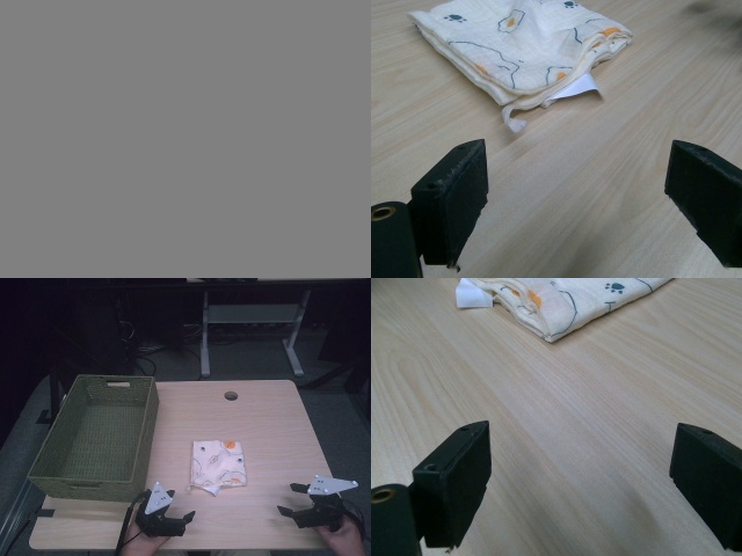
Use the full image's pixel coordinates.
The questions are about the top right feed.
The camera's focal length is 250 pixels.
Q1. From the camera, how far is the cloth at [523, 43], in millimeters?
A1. I'd say 197 millimeters.

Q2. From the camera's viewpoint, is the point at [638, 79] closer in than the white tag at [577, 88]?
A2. no

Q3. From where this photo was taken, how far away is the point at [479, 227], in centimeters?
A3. 12.7 centimeters, roughly.

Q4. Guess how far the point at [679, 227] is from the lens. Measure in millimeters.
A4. About 136 millimeters.

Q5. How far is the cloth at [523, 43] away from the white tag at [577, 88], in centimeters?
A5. Somewhere around 5.8 centimeters.

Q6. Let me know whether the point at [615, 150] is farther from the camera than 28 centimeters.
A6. no

